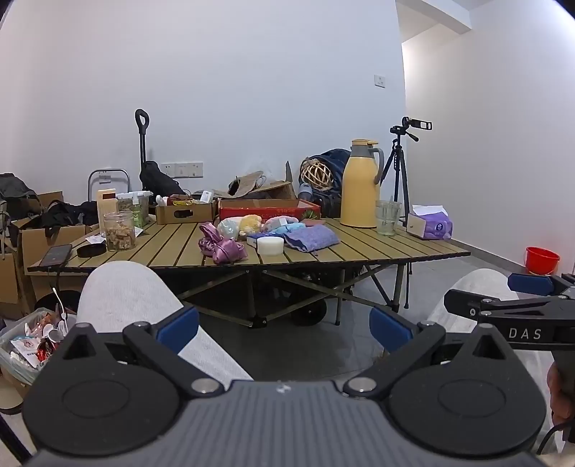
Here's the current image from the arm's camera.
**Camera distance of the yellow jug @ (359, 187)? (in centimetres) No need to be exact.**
About 87 centimetres.

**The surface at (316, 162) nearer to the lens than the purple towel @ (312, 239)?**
No.

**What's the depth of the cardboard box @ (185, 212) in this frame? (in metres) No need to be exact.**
About 0.92 metres.

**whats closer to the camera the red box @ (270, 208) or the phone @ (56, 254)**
The phone.

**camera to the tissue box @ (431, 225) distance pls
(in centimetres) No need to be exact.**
About 74 centimetres.

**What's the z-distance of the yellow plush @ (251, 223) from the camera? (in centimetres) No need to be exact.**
About 69 centimetres.

